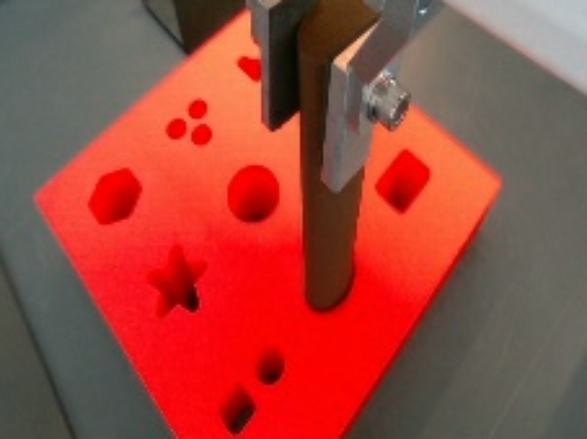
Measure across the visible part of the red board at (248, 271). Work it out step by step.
Physical span ≈ 23.7 cm
Edges: (77, 157), (387, 364)
Span in the image = √((387 - 77)² + (364 - 157)²) = 373 px
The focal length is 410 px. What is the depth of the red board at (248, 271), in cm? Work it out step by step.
Distance from the camera = focal length × physical span / span in the image = 410 × 23.7 / 373 = 26.1 cm
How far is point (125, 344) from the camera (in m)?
0.234
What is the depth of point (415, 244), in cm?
25.3
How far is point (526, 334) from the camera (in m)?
0.277
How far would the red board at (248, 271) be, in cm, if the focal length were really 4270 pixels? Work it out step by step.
Distance from the camera = focal length × physical span / span in the image = 4270 × 23.7 / 373 = 271.3 cm
